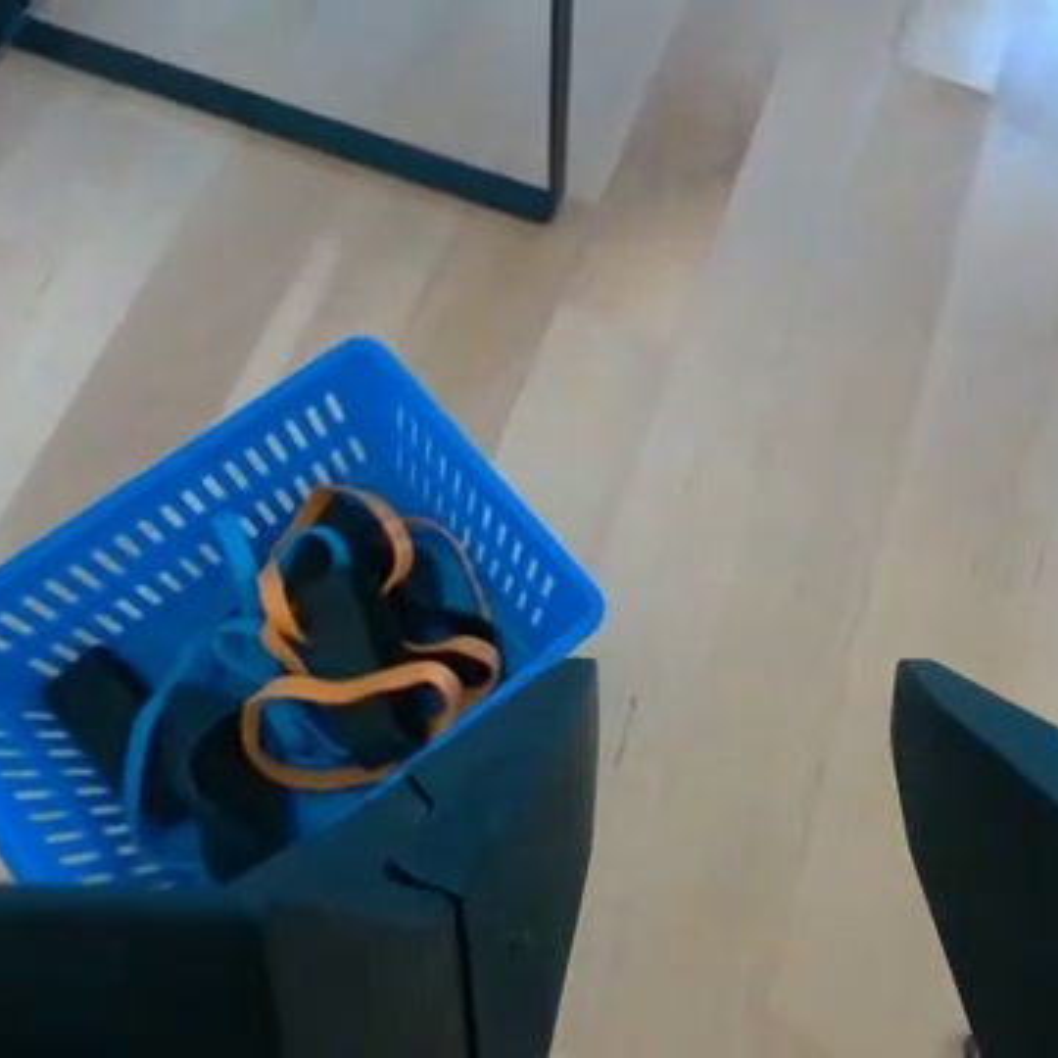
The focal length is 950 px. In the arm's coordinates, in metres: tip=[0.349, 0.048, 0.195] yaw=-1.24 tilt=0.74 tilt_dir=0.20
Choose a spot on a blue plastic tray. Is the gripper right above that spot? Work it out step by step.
Blue plastic tray: pixel (121, 586)
Spot straight below the gripper: (613, 842)
Error right in the image ≈ -0.148 m
Error up in the image ≈ 0.069 m
Image right, in the arm's axes = (cos(yaw), sin(yaw)) = (cos(-1.24), sin(-1.24)) = (0.325, -0.946)
Image up, in the arm's axes = (-sin(yaw), cos(yaw)) = (0.946, 0.325)
Move = error right × image right + error up × image up = -0.148 × (0.325, -0.946) + 0.069 × (0.946, 0.325) = (0.017, 0.162) m
Target = tip + move = (0.349, 0.048) + (0.017, 0.162) = (0.366, 0.210) m
Distance to move = √(0.017² + 0.162²) = 0.163 m
Lined up (within 0.02 m)? 0.163 ≥ 0.02, so no
